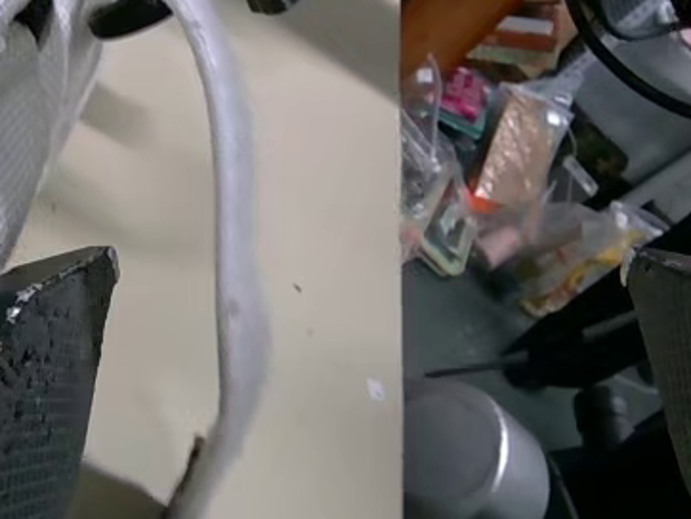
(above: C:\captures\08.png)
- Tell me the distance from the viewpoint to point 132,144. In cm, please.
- 17.4 cm.
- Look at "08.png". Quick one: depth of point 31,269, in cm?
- 8.4 cm.
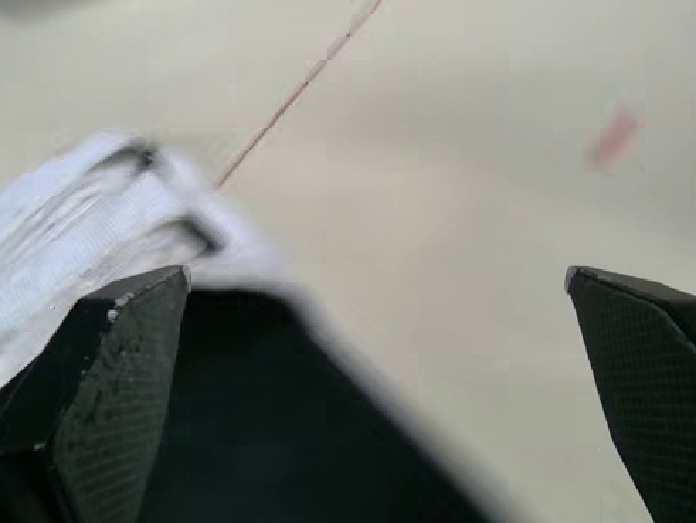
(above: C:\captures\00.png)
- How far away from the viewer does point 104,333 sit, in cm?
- 6.7 cm.
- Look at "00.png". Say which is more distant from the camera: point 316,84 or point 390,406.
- Point 316,84.
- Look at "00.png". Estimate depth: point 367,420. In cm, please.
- 17.5 cm.
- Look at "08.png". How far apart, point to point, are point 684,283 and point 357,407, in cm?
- 9.8 cm.
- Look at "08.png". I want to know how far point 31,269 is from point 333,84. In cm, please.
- 17.5 cm.
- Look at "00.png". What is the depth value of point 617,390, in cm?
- 8.9 cm.
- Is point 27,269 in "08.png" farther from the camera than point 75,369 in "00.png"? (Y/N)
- Y.
